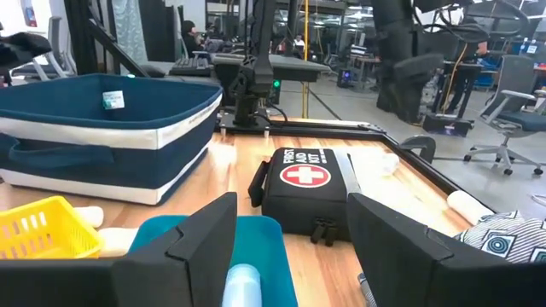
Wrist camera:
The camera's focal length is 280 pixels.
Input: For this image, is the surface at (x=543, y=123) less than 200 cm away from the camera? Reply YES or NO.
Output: NO
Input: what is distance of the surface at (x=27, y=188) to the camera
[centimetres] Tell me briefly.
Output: The surface at (x=27, y=188) appears at a camera distance of 39.6 cm.
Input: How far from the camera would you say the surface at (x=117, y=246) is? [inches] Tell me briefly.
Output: From the viewpoint of this photo, the surface at (x=117, y=246) is 11.4 in away.
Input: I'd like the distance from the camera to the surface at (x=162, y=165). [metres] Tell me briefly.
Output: The camera sees the surface at (x=162, y=165) at a depth of 0.349 m.
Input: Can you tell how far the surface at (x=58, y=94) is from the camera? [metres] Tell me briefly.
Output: The surface at (x=58, y=94) is at a depth of 0.498 m.
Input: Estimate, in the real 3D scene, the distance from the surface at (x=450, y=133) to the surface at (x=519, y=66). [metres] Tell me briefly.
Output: Measured point to point, the surface at (x=450, y=133) and the surface at (x=519, y=66) are 1.128 m apart.
